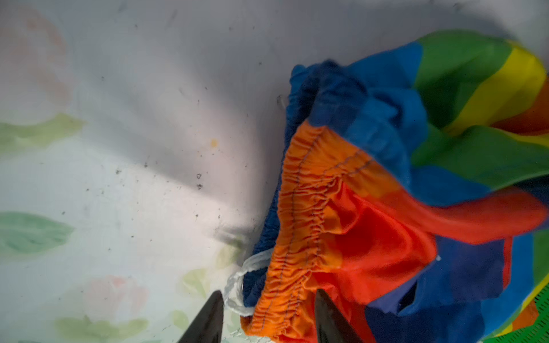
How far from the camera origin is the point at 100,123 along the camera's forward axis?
3.71 inches

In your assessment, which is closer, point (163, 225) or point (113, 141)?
point (113, 141)

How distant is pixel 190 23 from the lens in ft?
0.294

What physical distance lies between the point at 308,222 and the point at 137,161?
9.8 centimetres

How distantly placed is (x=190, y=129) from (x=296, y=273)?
9.7 centimetres

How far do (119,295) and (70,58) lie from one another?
0.442ft

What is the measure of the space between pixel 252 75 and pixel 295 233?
83 millimetres

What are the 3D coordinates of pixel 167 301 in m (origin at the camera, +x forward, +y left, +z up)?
(0.148, 0.078, -0.084)

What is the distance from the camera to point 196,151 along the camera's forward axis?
11.2 centimetres

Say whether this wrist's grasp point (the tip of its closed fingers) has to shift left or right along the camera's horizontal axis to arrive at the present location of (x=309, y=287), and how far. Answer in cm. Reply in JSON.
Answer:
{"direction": "right", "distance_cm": 2.7}

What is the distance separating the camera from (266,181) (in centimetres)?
13.4

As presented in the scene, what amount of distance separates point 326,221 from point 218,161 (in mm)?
72

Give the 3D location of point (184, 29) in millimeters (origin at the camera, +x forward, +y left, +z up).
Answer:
(90, 39, 68)

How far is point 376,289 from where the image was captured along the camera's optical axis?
0.149 meters

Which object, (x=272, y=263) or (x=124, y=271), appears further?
(x=124, y=271)

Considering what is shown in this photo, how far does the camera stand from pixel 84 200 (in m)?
0.105

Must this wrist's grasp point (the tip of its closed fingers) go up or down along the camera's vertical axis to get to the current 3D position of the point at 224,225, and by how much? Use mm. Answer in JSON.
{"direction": "up", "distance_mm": 23}

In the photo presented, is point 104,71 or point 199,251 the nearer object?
point 104,71

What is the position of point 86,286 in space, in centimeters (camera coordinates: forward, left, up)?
(12.5, 11.8, -6.2)

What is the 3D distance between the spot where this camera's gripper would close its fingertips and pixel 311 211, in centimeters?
4.4

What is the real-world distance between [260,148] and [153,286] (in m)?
0.121

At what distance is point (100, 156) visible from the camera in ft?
0.327

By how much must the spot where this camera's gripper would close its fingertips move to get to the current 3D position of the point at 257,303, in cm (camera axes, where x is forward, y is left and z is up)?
(2.4, 0.6, -1.7)

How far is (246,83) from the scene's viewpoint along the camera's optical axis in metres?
0.106

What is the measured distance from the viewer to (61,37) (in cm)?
8.0
